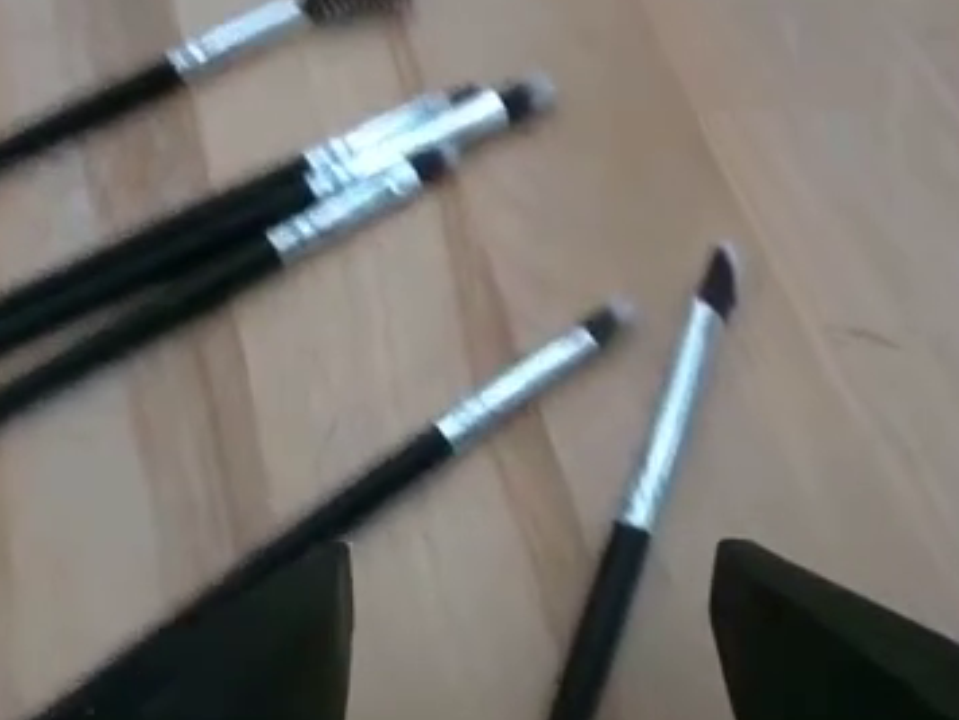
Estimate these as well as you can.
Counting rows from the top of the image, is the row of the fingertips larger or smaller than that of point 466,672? The row number is smaller for the fingertips.
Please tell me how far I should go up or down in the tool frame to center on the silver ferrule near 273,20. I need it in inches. For the arm to point straight at the silver ferrule near 273,20, its up/down shift in the tool frame is 2.8 inches up.
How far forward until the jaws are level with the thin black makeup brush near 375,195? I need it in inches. Still 2.9 inches.
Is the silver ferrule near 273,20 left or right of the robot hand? Left, I think.
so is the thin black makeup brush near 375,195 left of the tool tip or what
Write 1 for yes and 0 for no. 1
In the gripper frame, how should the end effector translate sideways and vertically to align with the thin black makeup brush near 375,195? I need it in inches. The gripper should go 0.9 inches left and 1.5 inches up.
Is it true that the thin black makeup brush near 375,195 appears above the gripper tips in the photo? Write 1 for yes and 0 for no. 1.
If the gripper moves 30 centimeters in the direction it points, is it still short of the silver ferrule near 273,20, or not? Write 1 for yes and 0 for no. 0
